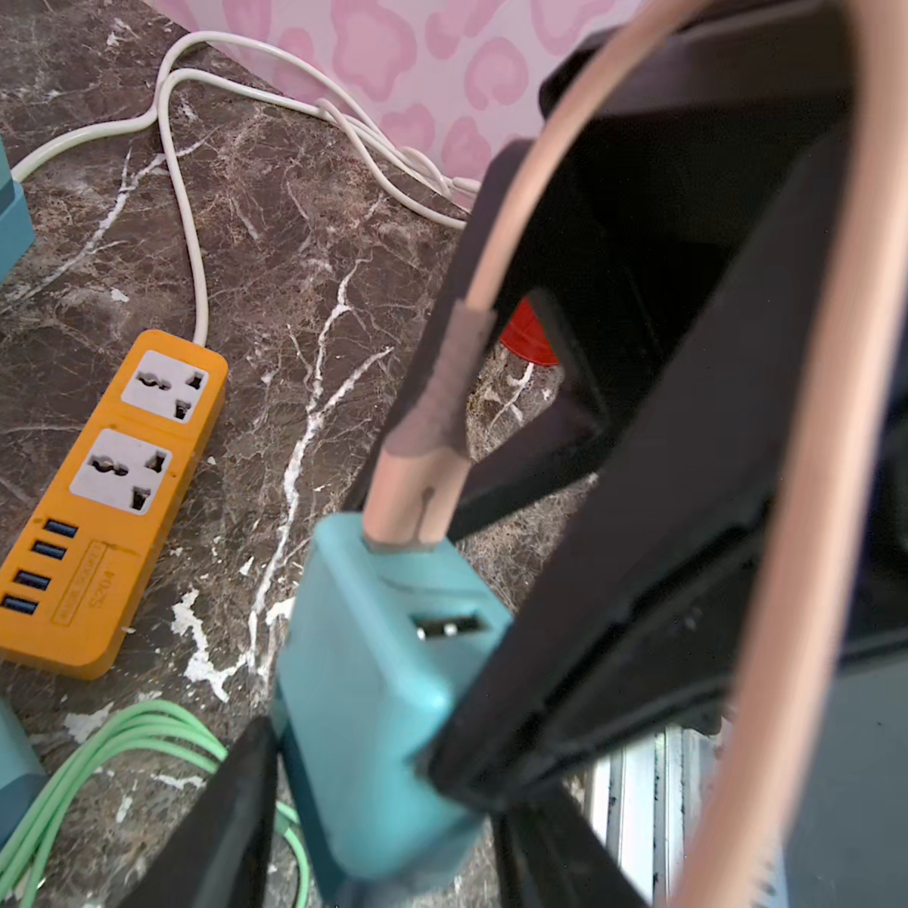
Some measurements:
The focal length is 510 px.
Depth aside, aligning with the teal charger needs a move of 0.1 in left and 1.1 in up.
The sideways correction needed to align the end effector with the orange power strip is 4.9 in left.
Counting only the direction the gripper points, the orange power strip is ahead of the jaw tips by 5.0 in.
